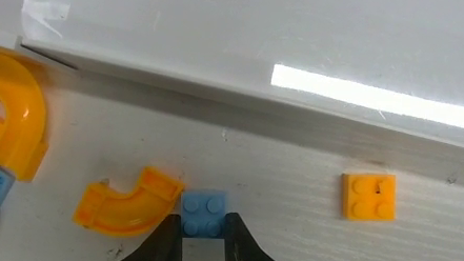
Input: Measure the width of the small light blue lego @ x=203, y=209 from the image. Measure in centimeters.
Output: Something like 1.6 centimeters.
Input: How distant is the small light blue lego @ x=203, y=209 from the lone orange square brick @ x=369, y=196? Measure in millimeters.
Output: Roughly 58 millimeters.
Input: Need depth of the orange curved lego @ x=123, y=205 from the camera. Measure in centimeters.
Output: The orange curved lego @ x=123, y=205 sits about 15.5 centimeters away.
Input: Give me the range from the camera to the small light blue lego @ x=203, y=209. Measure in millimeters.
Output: The depth is 148 millimeters.
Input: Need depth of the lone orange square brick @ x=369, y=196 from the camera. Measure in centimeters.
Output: Estimated at 14.2 centimeters.
